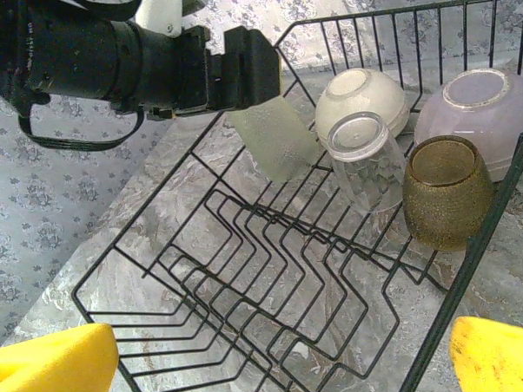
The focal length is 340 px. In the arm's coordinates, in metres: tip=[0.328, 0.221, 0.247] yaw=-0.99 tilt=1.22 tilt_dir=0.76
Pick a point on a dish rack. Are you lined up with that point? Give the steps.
Dish rack: at (471, 253)
Going straight down, the gripper lands: below the picture
Offset right in the picture ~ 0.066 m
Offset up in the picture ~ 0.073 m
Picture right, in the arm's axes = (cos(yaw), sin(yaw)) = (cos(-0.99), sin(-0.99)) = (0.549, -0.836)
Picture up, in the arm's axes = (-sin(yaw), cos(yaw)) = (0.836, 0.549)
Move = offset right * picture right + offset up * picture up = 0.066 * (0.549, -0.836) + 0.073 * (0.836, 0.549) = (0.097, -0.015) m
New position = tip + move = (0.328, 0.221) + (0.097, -0.015) = (0.425, 0.206) m
Distance to move = sqrt(0.097**2 + (-0.015)**2) = 0.098 m
Lined up (within 0.02 m)? 0.098 >= 0.02, so no
